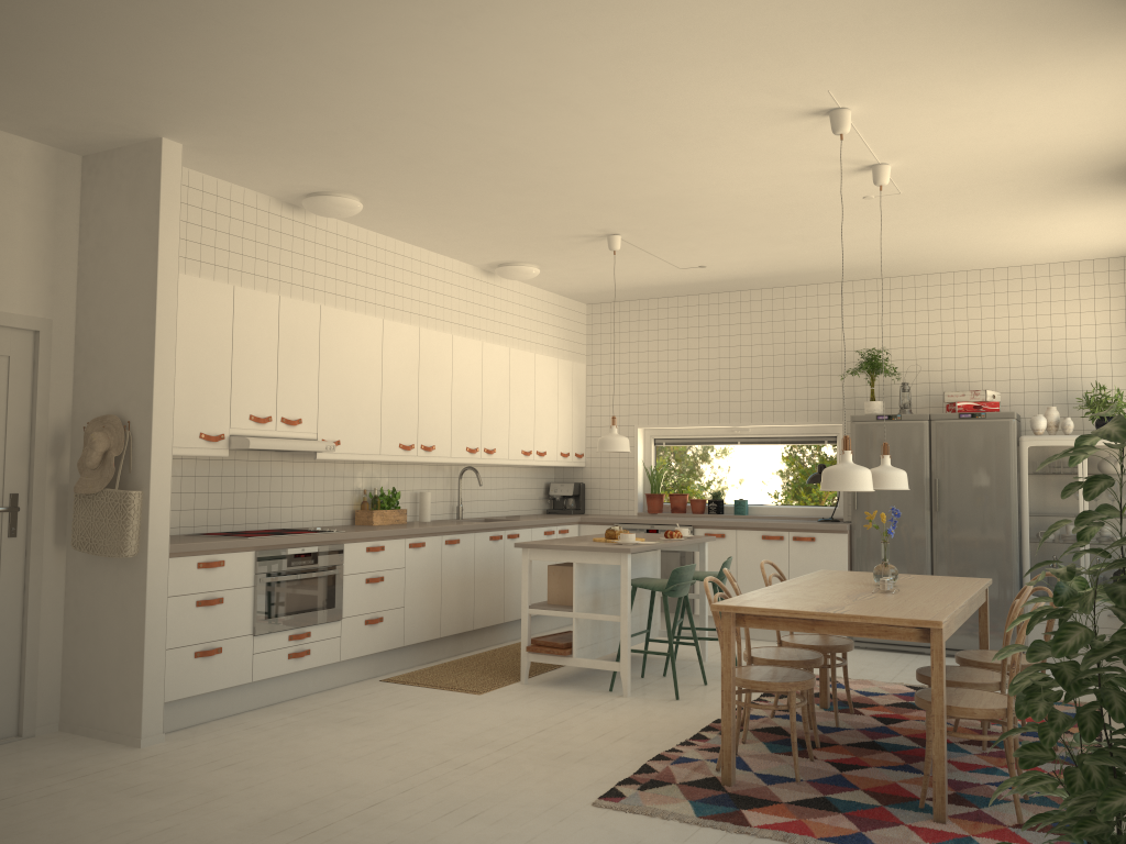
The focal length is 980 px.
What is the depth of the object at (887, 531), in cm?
476.5
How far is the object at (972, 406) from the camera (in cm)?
723.4
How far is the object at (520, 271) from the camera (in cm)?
756.2
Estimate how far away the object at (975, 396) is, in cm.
724.3
